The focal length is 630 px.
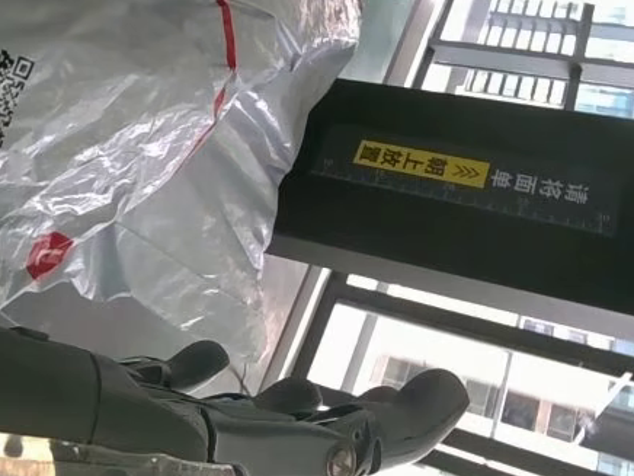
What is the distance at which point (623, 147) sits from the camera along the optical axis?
41.6cm

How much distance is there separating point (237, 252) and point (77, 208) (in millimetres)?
138

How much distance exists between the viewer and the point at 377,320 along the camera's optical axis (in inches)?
134.77

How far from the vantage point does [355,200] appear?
1.420 feet

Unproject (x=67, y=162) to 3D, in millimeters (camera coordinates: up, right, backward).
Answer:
(23, -76, -188)

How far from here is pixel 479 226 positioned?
1.338ft

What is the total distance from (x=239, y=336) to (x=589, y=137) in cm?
26.8

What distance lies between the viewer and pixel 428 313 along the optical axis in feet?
11.062

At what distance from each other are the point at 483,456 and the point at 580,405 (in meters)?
0.509

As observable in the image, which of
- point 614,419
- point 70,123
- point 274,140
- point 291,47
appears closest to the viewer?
point 70,123

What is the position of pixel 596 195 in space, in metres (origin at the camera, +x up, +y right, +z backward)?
(0.027, 0.177, -0.401)

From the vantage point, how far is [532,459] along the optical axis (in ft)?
9.351

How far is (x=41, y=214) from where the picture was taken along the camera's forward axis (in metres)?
0.195

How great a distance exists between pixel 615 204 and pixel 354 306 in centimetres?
313.4

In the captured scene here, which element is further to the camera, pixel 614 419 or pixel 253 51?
pixel 614 419

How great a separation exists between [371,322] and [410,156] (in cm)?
303.9

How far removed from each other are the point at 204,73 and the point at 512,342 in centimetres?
319.0

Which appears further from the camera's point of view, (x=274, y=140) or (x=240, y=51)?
(x=274, y=140)

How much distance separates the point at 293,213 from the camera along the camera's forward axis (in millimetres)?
436

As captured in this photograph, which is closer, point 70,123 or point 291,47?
point 70,123

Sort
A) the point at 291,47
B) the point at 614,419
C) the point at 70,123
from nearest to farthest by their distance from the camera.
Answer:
the point at 70,123 → the point at 291,47 → the point at 614,419

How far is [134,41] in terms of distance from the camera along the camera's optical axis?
0.639ft

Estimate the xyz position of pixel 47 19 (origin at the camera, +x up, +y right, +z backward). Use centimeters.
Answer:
(6.2, -7.7, -17.6)
